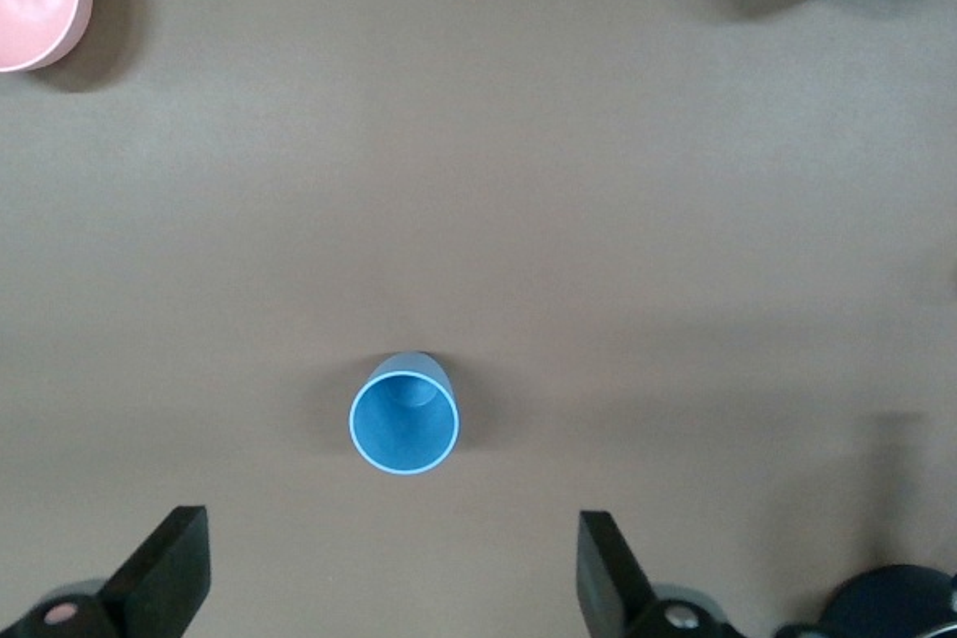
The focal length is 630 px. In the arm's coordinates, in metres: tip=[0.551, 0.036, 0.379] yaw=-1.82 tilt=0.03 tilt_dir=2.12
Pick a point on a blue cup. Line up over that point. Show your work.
Blue cup: at (406, 409)
Spot straight below the gripper: (433, 304)
Gap right in the picture ~ -0.026 m
Gap up in the picture ~ -0.090 m
Picture right, in the arm's axes = (cos(yaw), sin(yaw)) = (cos(-1.82), sin(-1.82)) = (-0.247, -0.969)
Picture up, in the arm's axes = (-sin(yaw), cos(yaw)) = (0.969, -0.247)
Move = gap right * picture right + gap up * picture up = -0.026 * (-0.247, -0.969) + (-0.090) * (0.969, -0.247) = (-0.081, 0.047) m
Goal = tip + move = (0.551, 0.036) + (-0.081, 0.047) = (0.470, 0.083) m
Distance to move = sqrt((-0.081)**2 + 0.047**2) = 0.094 m
Lined up already (within 0.02 m)? 0.094 >= 0.02, so no
